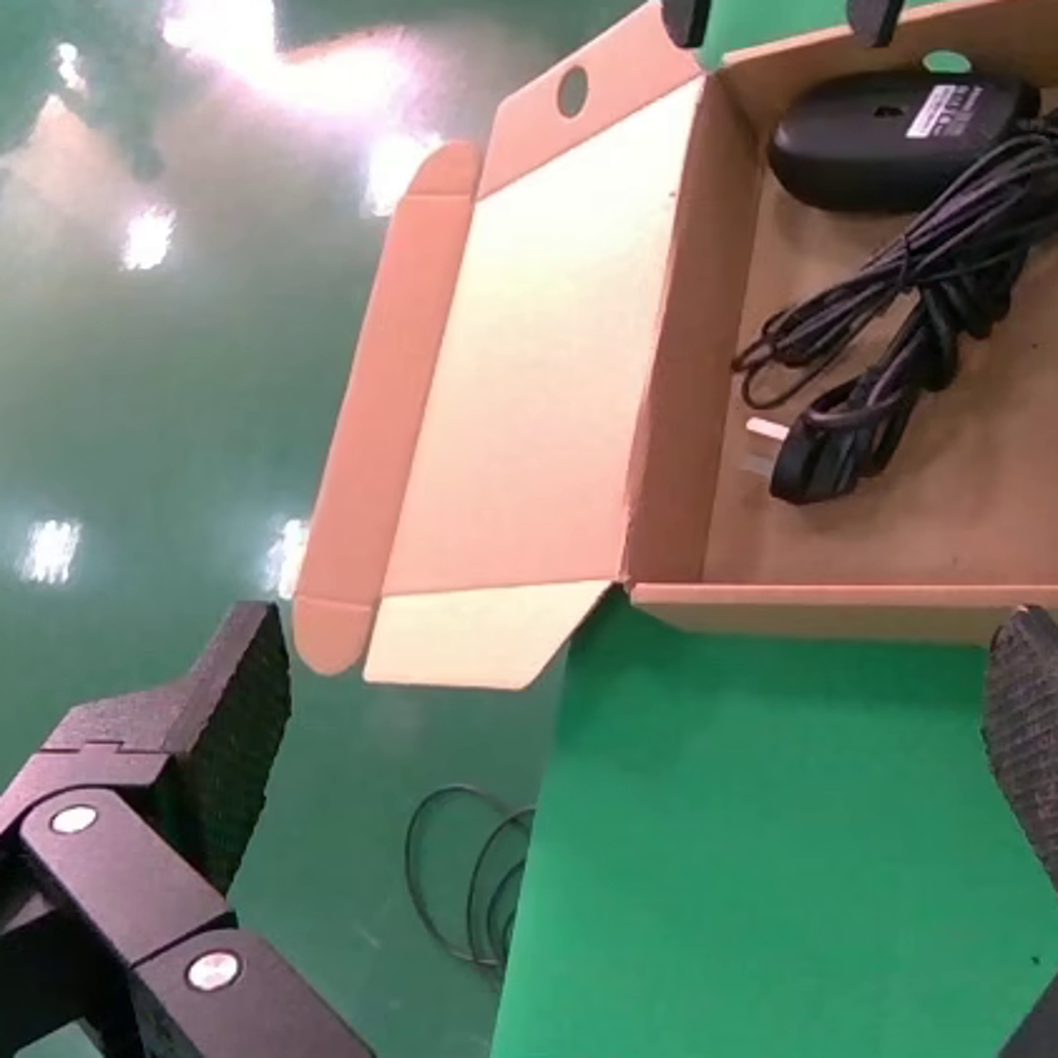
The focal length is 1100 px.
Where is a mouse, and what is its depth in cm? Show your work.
Location: (895, 139)
Edges: (900, 213), (905, 69)
Size in the image = √((905 - 900)² + (213 - 69)²) = 144 px
True size ≈ 5.7 cm
Distance = focal length · true size / size in the image = 1100 · 5.7 / 144 = 43.5 cm
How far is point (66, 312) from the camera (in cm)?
203.5
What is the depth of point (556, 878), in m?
0.444
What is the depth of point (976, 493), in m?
0.400
